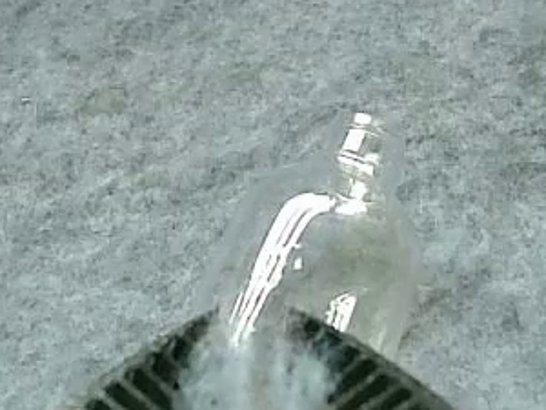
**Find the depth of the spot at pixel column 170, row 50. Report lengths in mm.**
Depth: 239 mm.

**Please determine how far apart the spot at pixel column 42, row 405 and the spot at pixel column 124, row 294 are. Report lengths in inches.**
Roughly 1.2 in.

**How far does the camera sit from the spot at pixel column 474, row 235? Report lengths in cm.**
Maybe 19.5 cm.

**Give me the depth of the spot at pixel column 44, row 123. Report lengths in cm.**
Roughly 23.3 cm from the viewpoint.

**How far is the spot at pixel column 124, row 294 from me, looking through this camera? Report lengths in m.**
0.202 m, roughly.

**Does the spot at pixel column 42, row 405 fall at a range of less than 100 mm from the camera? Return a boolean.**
false

